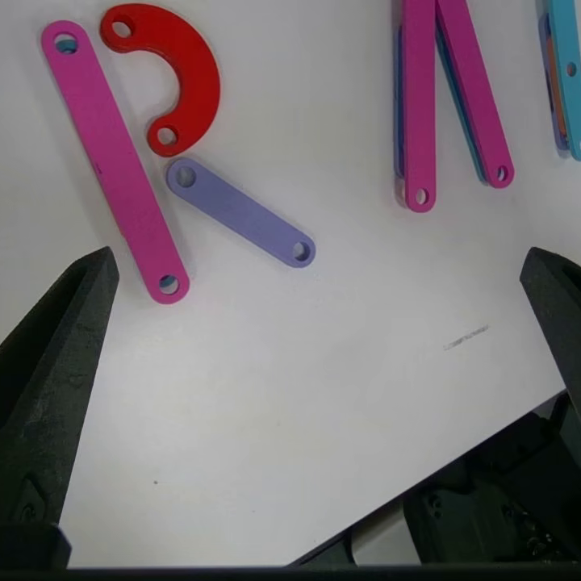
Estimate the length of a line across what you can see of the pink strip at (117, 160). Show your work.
True size ≈ 1.9 cm
Edges: (95, 170), (136, 153)
Size in the image = sqrt((136 - 95)^2 + (170 - 153)^2) = 44 px
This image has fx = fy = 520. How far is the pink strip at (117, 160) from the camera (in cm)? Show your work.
Depth = focal length * true size / size in the image = 520 * 1.9 / 44 = 22.5 cm
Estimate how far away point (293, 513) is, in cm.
29.5
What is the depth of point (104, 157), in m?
0.230
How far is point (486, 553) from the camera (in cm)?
45.6
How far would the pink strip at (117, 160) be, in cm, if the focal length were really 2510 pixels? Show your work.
Depth = focal length * true size / size in the image = 2510 * 1.9 / 44 = 108.4 cm
